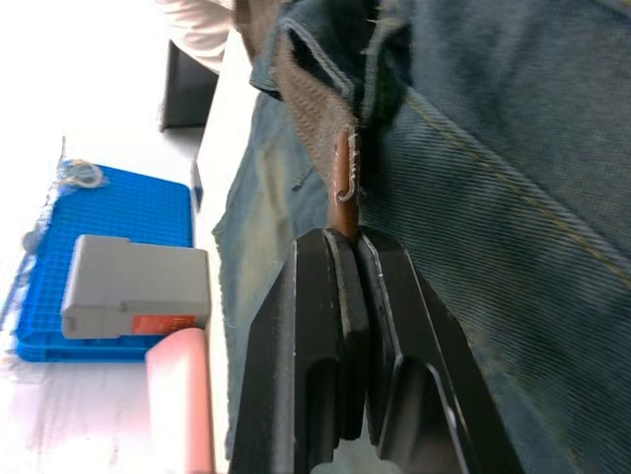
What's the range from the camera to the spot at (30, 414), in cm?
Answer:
Roughly 49.3 centimeters.
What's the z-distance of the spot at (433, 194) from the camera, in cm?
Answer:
It's roughly 11.2 centimeters from the lens.
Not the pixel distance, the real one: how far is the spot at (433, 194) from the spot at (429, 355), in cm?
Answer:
They're about 6.4 centimeters apart.
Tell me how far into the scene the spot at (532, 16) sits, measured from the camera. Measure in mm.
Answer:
The camera is 99 millimeters from the spot at (532, 16).
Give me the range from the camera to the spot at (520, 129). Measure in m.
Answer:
Roughly 0.099 meters from the viewpoint.
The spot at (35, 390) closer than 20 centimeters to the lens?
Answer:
no
